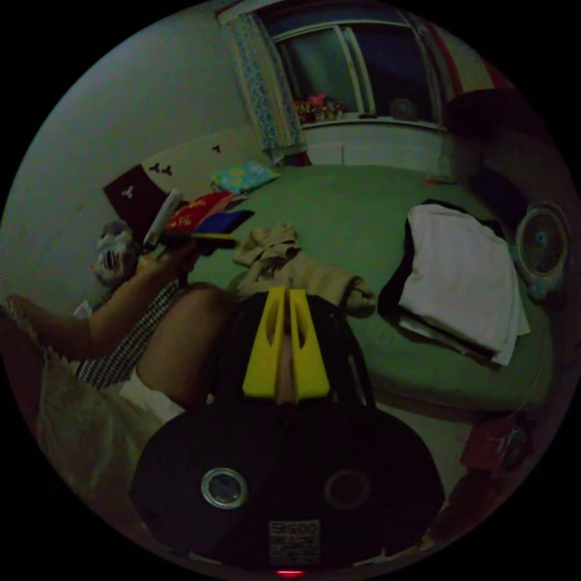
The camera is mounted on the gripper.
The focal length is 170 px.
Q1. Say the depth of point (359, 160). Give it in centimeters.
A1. 139.7 centimeters.

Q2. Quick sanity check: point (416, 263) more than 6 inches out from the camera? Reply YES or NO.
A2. YES.

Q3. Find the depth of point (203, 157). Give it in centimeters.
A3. 119.1 centimeters.

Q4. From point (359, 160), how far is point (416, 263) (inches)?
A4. 71.7 inches.

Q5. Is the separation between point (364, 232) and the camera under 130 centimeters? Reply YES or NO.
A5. YES.

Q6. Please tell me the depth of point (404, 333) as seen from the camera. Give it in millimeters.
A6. 341 millimeters.

